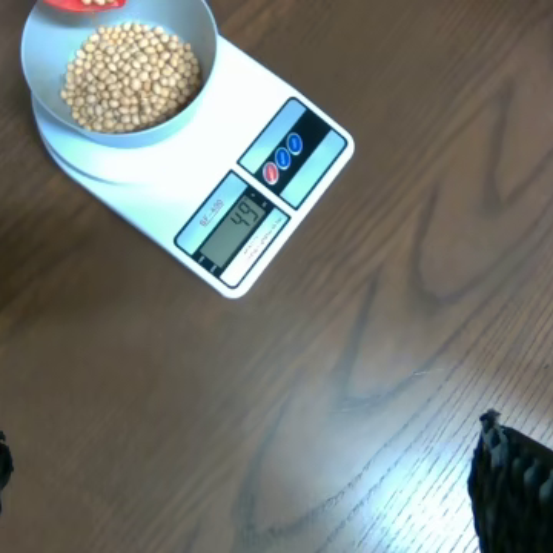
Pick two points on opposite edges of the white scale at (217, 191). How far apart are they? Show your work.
Real span: about 15.2 cm
Edge pixels: (125, 217), (249, 57)
Span in pixels = sqrt((249 - 125)^2 + (217 - 57)^2) = 202 px
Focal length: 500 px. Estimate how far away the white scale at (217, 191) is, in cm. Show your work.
Depth = focal length * real span / span in pixels = 500 * 15.2 / 202 = 37.6 cm
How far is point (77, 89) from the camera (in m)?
0.34
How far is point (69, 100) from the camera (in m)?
0.33
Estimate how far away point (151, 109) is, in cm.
33.0
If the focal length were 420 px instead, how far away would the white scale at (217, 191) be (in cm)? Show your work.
Depth = focal length * real span / span in pixels = 420 * 15.2 / 202 = 31.6 cm
